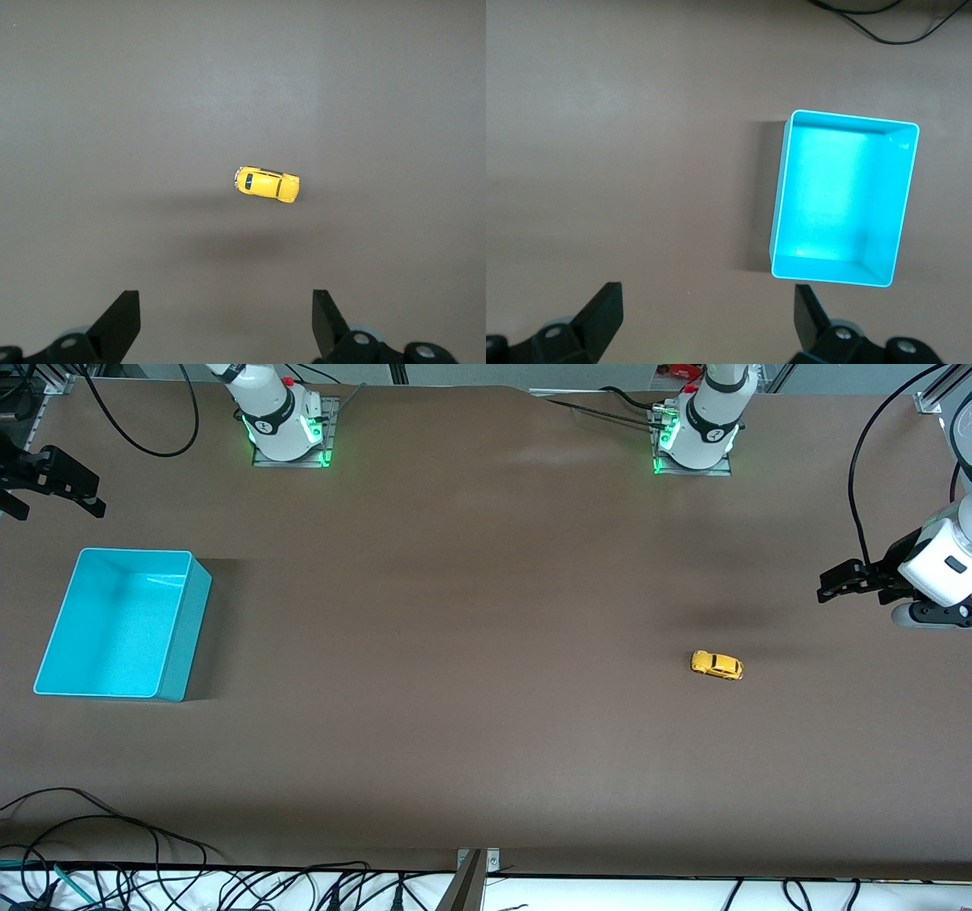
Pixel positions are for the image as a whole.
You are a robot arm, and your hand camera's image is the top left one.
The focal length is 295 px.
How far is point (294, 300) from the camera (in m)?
0.54
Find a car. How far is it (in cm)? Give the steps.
Pixel: (265, 183)
Endpoints: (235, 176), (298, 190)
Apparent span = sqrt((298 - 235)^2 + (190 - 176)^2) = 65 px
Actual span: about 10.8 cm
Depth = focal length * actual span / apparent span = 295 * 10.8 / 65 = 49.0 cm
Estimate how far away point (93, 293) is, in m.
0.54
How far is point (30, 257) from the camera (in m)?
0.53
